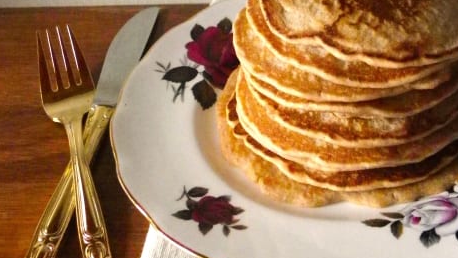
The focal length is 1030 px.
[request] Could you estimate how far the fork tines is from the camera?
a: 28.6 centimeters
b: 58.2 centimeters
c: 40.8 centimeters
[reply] b
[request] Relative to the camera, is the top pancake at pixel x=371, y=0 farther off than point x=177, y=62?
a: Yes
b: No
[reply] b
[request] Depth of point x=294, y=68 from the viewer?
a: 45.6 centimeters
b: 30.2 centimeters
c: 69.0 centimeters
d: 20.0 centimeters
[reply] a
